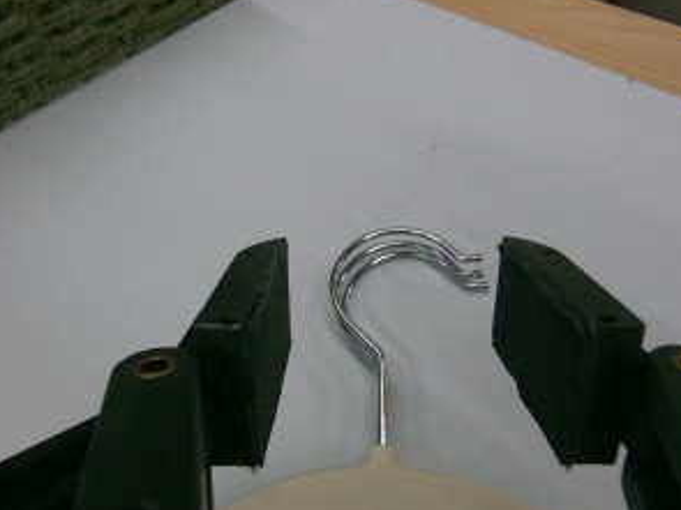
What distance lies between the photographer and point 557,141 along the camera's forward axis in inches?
8.56

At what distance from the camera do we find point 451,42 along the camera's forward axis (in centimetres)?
26.6

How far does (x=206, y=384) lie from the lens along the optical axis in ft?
0.240

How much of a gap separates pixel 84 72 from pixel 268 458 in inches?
8.91

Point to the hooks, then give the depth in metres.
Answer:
[382,398], 0.158 metres

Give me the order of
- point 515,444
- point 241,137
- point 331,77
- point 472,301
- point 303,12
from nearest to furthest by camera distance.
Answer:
1. point 515,444
2. point 472,301
3. point 241,137
4. point 331,77
5. point 303,12

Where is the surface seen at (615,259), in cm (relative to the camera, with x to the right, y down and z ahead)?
(10.1, 0.2, 18.1)

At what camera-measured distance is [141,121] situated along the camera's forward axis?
0.250 meters

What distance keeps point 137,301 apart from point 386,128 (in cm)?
13.1

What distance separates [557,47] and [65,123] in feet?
0.895

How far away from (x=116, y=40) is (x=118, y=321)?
0.169 m

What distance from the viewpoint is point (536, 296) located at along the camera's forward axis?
8.4 centimetres

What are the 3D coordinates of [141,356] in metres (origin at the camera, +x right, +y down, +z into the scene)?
(-0.028, 0.014, 0.071)

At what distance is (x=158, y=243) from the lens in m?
0.204

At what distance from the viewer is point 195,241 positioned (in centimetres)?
20.3

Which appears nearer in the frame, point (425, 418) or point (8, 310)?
point (425, 418)

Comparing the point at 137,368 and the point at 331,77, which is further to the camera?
the point at 331,77

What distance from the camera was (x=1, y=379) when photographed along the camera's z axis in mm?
176
